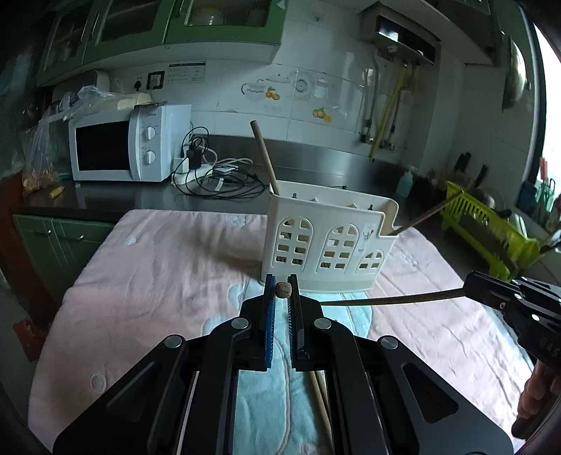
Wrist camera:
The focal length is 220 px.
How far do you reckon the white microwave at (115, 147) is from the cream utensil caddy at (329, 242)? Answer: 27.0 inches
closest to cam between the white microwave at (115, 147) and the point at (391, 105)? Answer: the white microwave at (115, 147)
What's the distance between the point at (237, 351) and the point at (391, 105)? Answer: 44.9 inches
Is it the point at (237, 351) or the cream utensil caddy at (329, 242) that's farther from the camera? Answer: the cream utensil caddy at (329, 242)
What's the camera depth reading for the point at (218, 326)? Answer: 2.9 inches
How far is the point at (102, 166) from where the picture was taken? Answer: 20.5 inches
